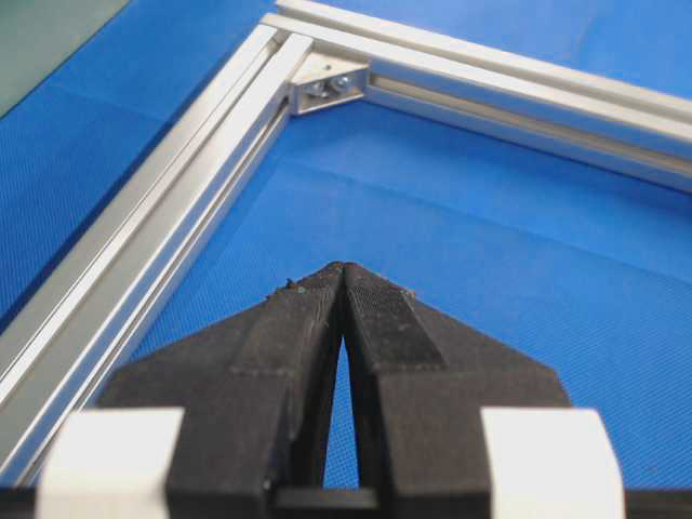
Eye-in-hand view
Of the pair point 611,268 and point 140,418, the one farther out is point 611,268.
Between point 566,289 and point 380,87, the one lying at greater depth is point 380,87.
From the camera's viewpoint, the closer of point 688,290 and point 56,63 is point 688,290.
